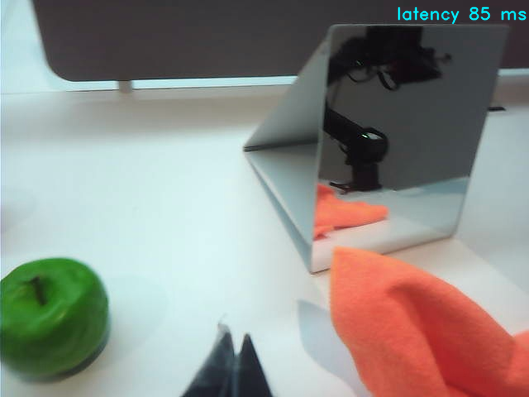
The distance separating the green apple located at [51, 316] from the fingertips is 212 millimeters.
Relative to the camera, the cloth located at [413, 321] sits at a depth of 251 millimeters.
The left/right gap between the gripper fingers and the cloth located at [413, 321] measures 103 millimeters to the right.
